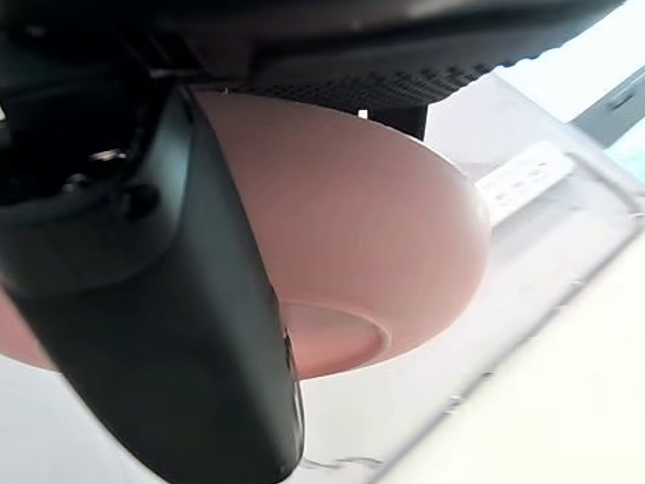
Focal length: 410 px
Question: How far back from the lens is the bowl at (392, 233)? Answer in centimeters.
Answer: 8.4 cm.

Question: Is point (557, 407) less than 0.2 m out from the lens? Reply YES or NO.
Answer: NO.

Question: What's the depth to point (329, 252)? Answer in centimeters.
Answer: 8.2 cm.

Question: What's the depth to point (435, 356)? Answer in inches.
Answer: 22.7 in.

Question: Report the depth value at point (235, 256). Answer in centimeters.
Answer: 6.3 cm.

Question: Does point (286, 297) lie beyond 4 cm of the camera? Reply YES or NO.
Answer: YES.

